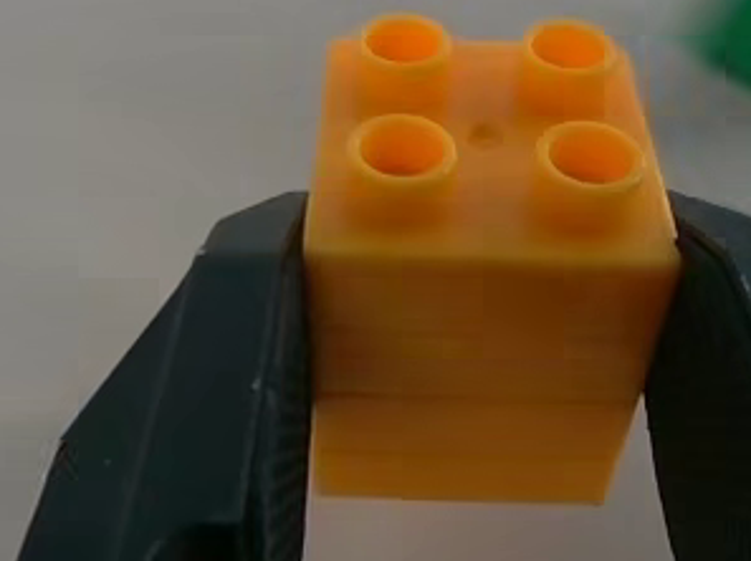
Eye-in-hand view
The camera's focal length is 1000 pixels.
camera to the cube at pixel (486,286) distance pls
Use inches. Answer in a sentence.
I'd say 3.3 inches.
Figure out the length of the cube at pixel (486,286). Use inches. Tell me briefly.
around 1.8 inches
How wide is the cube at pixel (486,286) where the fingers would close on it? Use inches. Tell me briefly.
Maybe 1.2 inches.
